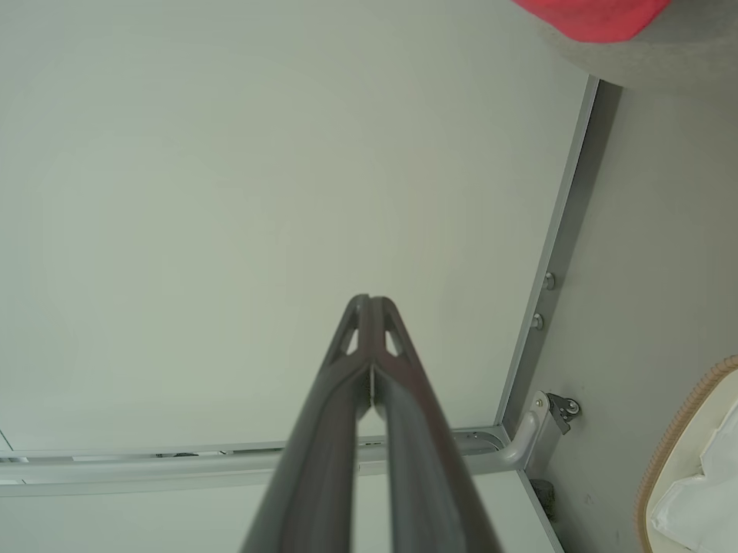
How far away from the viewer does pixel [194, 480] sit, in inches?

about 31.8 in

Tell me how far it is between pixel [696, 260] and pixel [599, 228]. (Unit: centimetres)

about 19.4 cm

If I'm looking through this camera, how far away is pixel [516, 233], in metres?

about 0.704 m

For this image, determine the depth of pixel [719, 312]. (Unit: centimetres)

about 47.3 cm

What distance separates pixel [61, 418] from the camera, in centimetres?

about 77.3 cm

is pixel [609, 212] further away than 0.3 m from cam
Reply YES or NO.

YES

